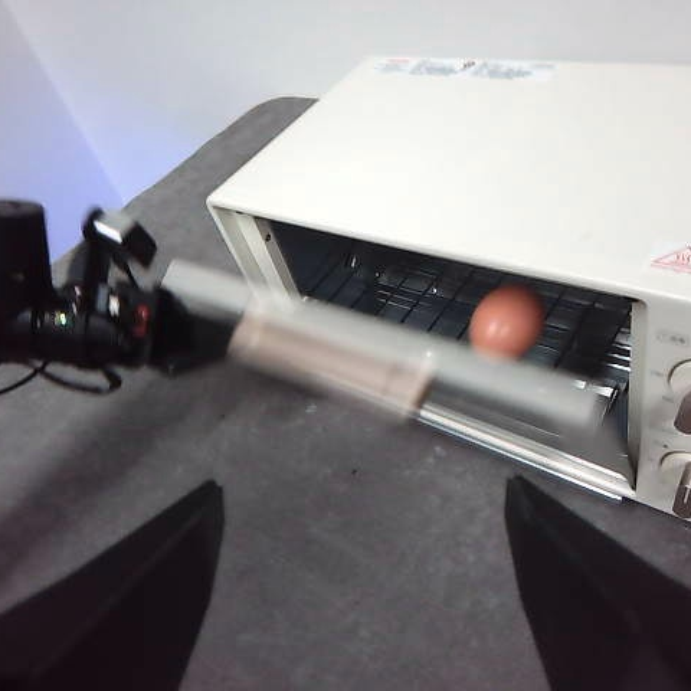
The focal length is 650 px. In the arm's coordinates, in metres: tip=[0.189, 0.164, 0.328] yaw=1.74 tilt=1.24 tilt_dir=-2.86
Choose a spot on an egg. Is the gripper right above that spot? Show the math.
Egg: pixel (506, 323)
Spot straight below the gripper: below the image
Gap right in the image ≈ 0.040 m
Gap up in the image ≈ 0.258 m
Image right, in the arm's axes = (cos(yaw), sin(yaw)) = (cos(1.74), sin(1.74)) = (-0.168, 0.986)
Image up, in the arm's axes = (-sin(yaw), cos(yaw)) = (-0.986, -0.168)
Move = gap right · image right + gap up · image up = 0.040 · (-0.168, 0.986) + 0.258 · (-0.986, -0.168) = (-0.261, -0.004) m
Target = tip + move = (0.189, 0.164) + (-0.261, -0.004) = (-0.072, 0.160) m
Distance to move = √((-0.261)² + (-0.004)²) = 0.261 m
Lined up (within 0.02 m)? 0.261 ≥ 0.02, so no
